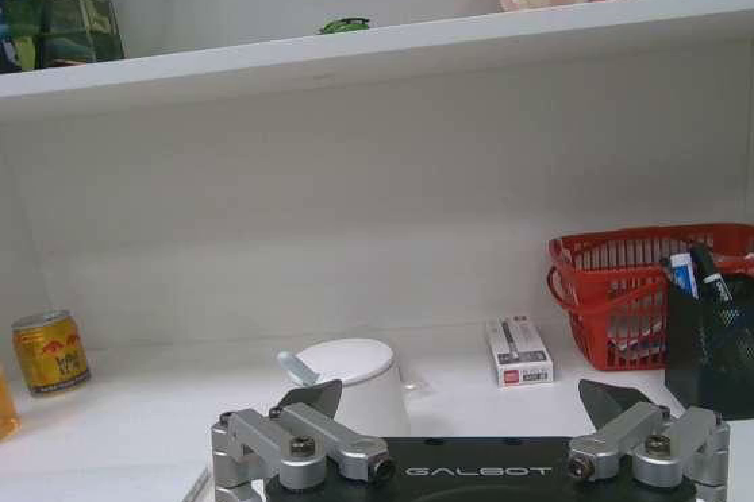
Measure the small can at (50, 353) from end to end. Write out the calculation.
Actual size ≈ 9.3 cm
Endpoints: (39, 315), (61, 390)
Apparent size = sqrt((61 - 39)^2 + (390 - 315)^2) = 78 px
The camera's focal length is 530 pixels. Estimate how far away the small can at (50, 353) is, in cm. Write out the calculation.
Distance from the camera = focal length * actual size / apparent size = 530 * 9.3 / 78 = 63.2 cm
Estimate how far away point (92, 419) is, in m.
0.566
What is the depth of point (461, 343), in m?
0.663
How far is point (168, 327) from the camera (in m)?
0.758
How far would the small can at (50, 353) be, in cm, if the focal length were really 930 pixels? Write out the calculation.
Distance from the camera = focal length * actual size / apparent size = 930 * 9.3 / 78 = 110.9 cm
